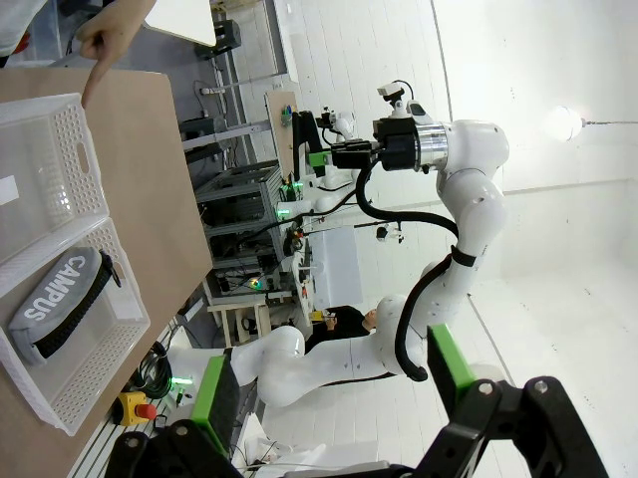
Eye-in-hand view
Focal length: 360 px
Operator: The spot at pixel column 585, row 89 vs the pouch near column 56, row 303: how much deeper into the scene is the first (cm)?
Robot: 281
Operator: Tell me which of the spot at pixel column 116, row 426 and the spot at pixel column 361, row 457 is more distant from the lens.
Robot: spot at pixel column 361, row 457
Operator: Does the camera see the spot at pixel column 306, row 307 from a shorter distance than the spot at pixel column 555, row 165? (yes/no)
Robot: Yes.
